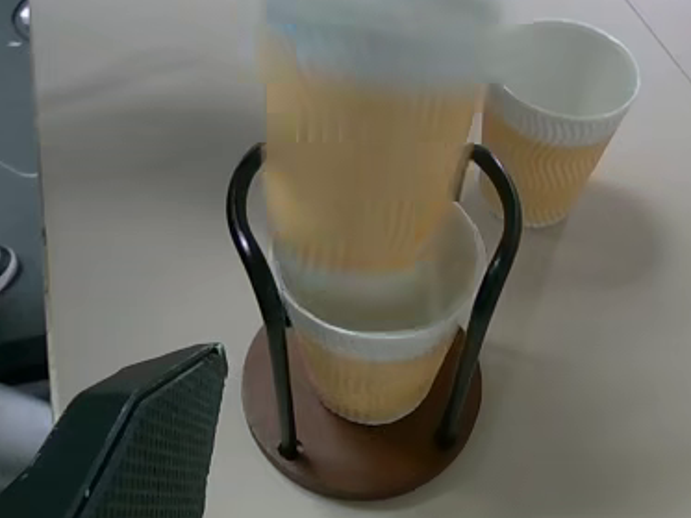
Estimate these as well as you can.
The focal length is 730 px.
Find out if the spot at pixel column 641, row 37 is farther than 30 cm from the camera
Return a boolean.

True

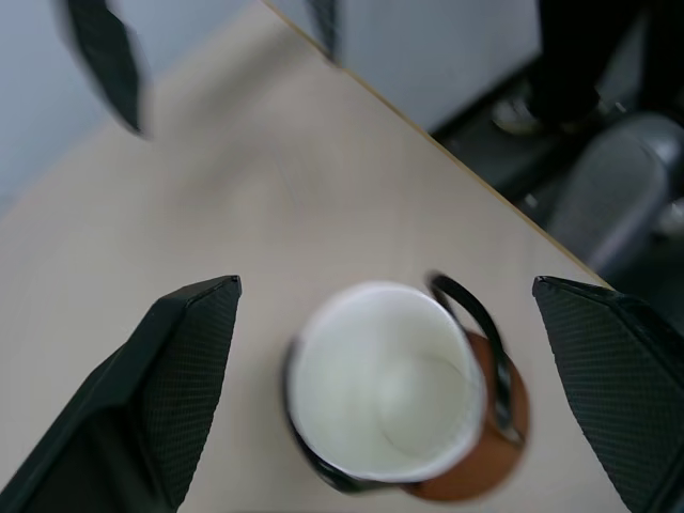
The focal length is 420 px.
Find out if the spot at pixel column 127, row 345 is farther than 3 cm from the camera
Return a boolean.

True

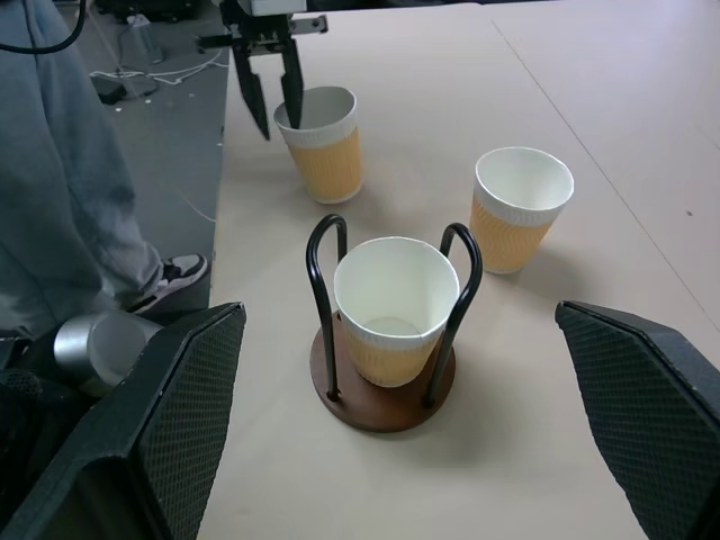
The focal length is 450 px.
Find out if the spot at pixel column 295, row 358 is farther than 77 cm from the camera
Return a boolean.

False

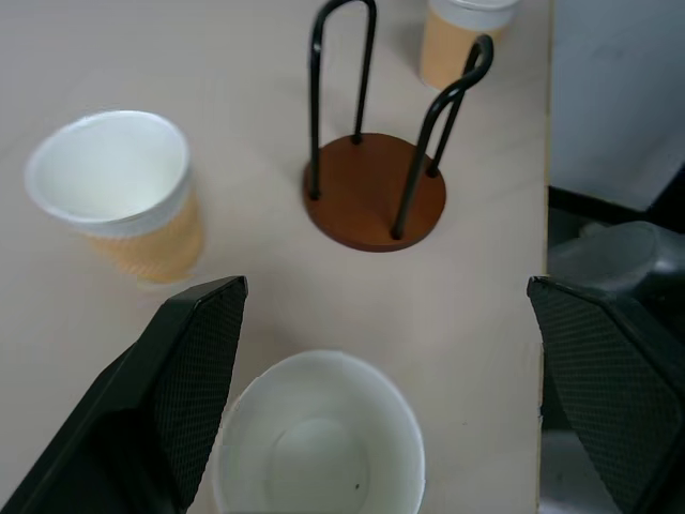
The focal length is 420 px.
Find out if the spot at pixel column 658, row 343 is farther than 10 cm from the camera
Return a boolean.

False

